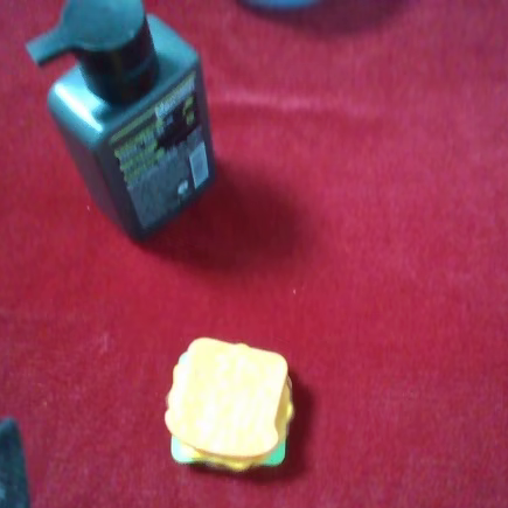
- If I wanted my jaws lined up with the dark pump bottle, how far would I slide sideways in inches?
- 2.4 inches left
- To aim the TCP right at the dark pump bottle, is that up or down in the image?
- up
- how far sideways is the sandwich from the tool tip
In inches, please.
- 0.8 inches left
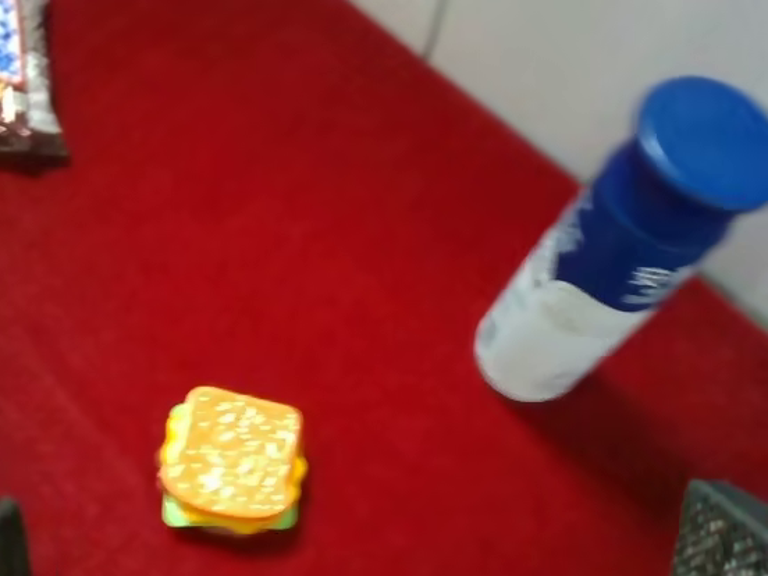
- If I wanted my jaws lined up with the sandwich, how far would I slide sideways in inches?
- 1.6 inches left
